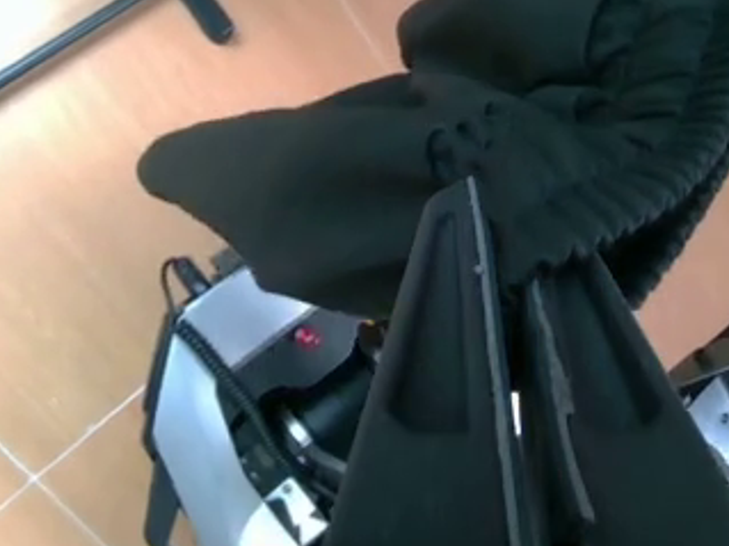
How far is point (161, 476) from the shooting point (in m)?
1.112

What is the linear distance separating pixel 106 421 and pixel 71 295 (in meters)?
0.205

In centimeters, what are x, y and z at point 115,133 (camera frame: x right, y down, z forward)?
(-38.8, -22.0, 119.6)

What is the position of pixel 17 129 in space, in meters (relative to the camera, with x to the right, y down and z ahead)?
(-0.516, -0.217, 1.154)

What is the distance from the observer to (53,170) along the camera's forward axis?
3.846 feet

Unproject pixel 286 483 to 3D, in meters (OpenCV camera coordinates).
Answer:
(-0.109, 0.297, 1.085)

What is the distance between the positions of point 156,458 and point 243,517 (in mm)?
160

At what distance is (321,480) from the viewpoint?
107.6 centimetres

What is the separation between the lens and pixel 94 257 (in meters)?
1.199

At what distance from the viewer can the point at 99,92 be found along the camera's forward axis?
1186mm

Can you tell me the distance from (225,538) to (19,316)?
17.90 inches

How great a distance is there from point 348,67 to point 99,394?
677 mm

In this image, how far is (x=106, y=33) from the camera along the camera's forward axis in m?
1.181

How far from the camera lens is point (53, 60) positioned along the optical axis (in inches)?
45.73

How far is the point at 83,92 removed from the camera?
117.9 centimetres

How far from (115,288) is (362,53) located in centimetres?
57.4

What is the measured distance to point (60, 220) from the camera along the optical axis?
1180mm

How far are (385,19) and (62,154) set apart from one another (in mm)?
583
